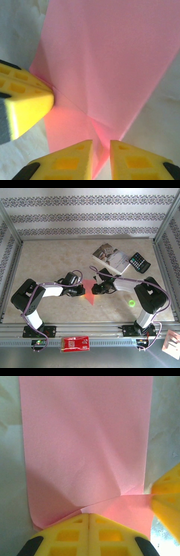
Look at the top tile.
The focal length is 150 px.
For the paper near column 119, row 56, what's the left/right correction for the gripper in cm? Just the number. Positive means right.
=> 1.1
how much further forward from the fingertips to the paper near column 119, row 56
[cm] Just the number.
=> 2.2
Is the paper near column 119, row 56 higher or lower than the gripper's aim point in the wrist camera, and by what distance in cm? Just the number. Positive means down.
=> -5.2
